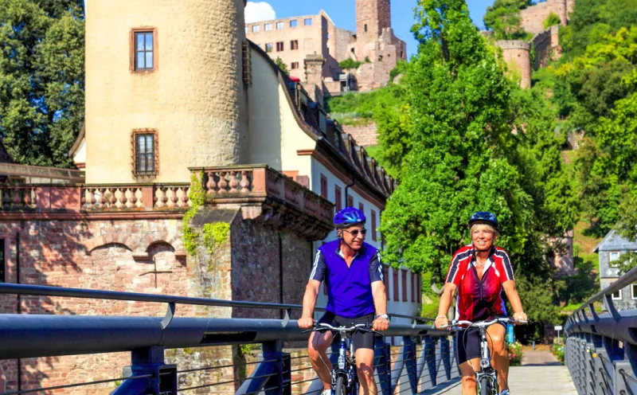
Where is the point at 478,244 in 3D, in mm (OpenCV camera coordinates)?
(1220, 362, 8531)

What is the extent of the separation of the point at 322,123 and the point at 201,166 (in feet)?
39.1

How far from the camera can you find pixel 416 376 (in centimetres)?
1688

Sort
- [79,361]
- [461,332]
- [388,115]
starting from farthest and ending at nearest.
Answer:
[388,115] → [79,361] → [461,332]

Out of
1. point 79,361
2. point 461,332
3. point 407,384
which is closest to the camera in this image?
point 461,332

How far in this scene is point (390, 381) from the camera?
14422 mm

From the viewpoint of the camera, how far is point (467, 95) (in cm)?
3853

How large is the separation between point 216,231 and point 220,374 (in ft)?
12.9

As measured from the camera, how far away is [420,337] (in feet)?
65.5

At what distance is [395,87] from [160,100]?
21.8m

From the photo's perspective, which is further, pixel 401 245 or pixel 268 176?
pixel 401 245

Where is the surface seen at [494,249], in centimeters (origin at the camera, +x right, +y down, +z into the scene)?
(137, 41, 869)

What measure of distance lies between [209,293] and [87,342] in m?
23.4

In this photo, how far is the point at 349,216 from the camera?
8.38 metres

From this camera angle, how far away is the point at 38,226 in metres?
31.1

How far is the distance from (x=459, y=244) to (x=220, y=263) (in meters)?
12.9

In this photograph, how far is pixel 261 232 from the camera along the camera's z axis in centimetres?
3166

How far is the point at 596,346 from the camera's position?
10.5 meters

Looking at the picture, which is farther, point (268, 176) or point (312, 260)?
point (312, 260)

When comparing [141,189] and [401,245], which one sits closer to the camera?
[141,189]

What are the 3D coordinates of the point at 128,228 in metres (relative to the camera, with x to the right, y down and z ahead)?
(-5.23, 0.87, 30.72)

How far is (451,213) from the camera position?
38562 millimetres

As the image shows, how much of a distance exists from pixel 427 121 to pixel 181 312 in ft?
46.5
